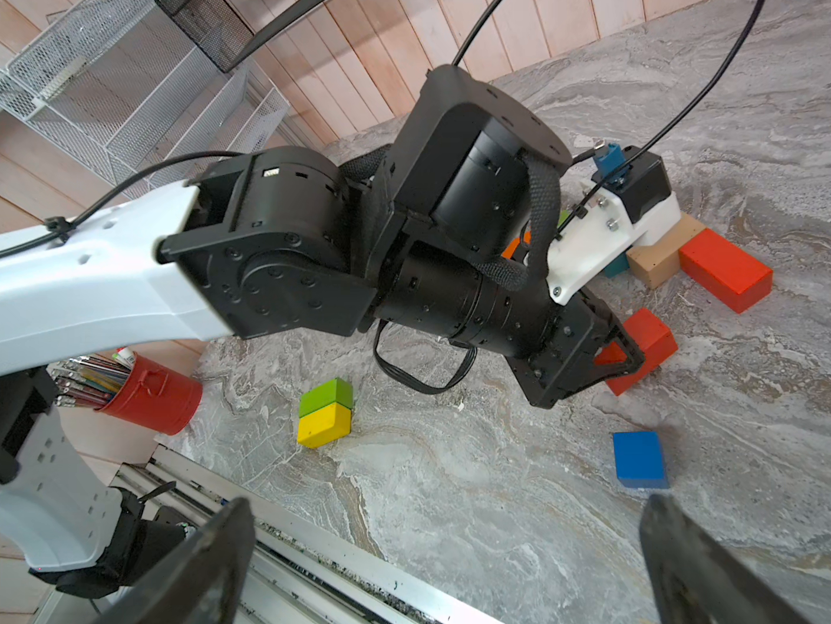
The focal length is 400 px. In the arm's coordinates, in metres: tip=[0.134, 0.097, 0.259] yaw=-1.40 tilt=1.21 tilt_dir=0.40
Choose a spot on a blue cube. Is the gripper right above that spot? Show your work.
Blue cube: pixel (639, 465)
Spot straight below the gripper: (649, 596)
Offset right in the picture ≈ 0.018 m (measured parallel to the ground, though from here the point appears left of the landing spot)
Offset up in the picture ≈ 0.068 m
Picture right, in the arm's axes = (cos(yaw), sin(yaw)) = (cos(-1.40), sin(-1.40)) = (0.170, -0.985)
Picture up, in the arm's axes = (-sin(yaw), cos(yaw)) = (0.985, 0.170)
Move = offset right · picture right + offset up · picture up = 0.018 · (0.170, -0.985) + 0.068 · (0.985, 0.170) = (0.070, -0.006) m
Goal = tip + move = (0.134, 0.097) + (0.070, -0.006) = (0.204, 0.091) m
Length of the move = √(0.070² + (-0.006)²) = 0.070 m
Lined up (within 0.02 m)? 0.070 ≥ 0.02, so no
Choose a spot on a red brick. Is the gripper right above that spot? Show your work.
Red brick: pixel (729, 273)
Spot straight below the gripper: (649, 596)
Offset right in the picture ≈ 0.120 m
Offset up in the picture ≈ 0.188 m
Picture right, in the arm's axes = (cos(yaw), sin(yaw)) = (cos(-1.40), sin(-1.40)) = (0.170, -0.985)
Picture up, in the arm's axes = (-sin(yaw), cos(yaw)) = (0.985, 0.170)
Move = offset right · picture right + offset up · picture up = 0.120 · (0.170, -0.985) + 0.188 · (0.985, 0.170) = (0.206, -0.086) m
Goal = tip + move = (0.134, 0.097) + (0.206, -0.086) = (0.340, 0.011) m
Length of the move = √(0.206² + (-0.086)²) = 0.223 m
Lined up (within 0.02 m)? 0.223 ≥ 0.02, so no
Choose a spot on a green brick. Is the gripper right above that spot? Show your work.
Green brick: pixel (337, 391)
Spot straight below the gripper: (649, 596)
Offset right in the picture ≈ -0.291 m
Offset up in the picture ≈ 0.193 m
Picture right, in the arm's axes = (cos(yaw), sin(yaw)) = (cos(-1.40), sin(-1.40)) = (0.170, -0.985)
Picture up, in the arm's axes = (-sin(yaw), cos(yaw)) = (0.985, 0.170)
Move = offset right · picture right + offset up · picture up = -0.291 · (0.170, -0.985) + 0.193 · (0.985, 0.170) = (0.141, 0.319) m
Goal = tip + move = (0.134, 0.097) + (0.141, 0.319) = (0.275, 0.416) m
Length of the move = √(0.141² + 0.319²) = 0.349 m
Lined up (within 0.02 m)? 0.349 ≥ 0.02, so no
